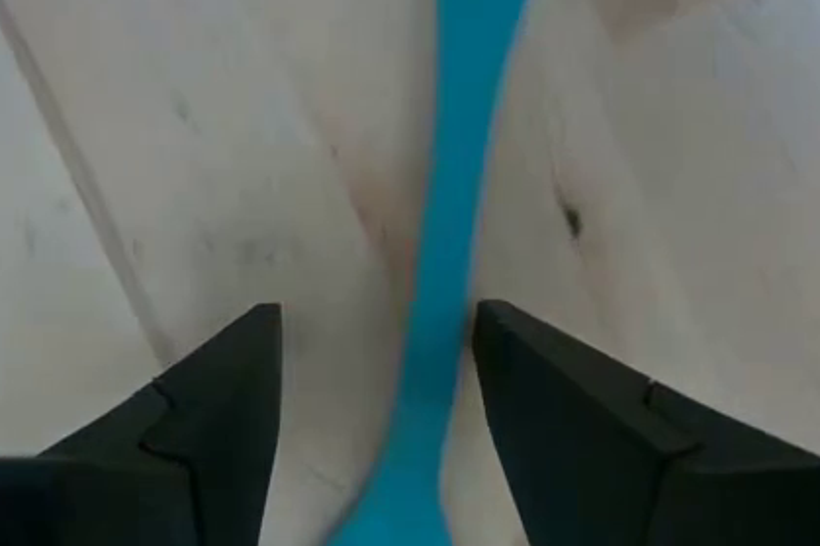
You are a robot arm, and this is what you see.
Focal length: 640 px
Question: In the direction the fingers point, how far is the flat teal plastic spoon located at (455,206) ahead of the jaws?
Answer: 9 millimetres

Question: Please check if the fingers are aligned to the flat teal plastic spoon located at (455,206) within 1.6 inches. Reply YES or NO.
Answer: YES

